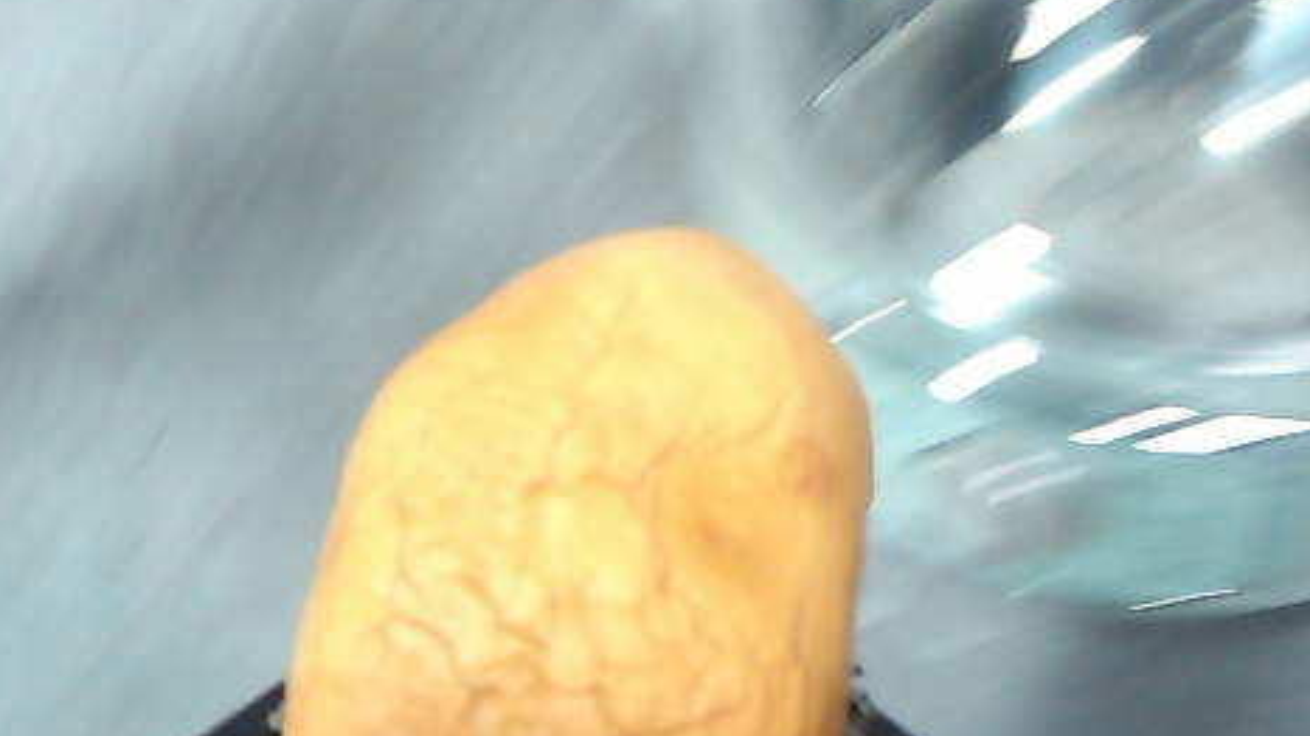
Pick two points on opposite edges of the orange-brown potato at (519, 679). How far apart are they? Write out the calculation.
Physical size ≈ 4.6 cm
Edge pixels: (295, 654), (843, 716)
Size in the image = √((843 - 295)² + (716 - 654)²) = 551 px
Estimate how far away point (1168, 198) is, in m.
0.40
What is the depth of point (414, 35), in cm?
51.5
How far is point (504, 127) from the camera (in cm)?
48.3
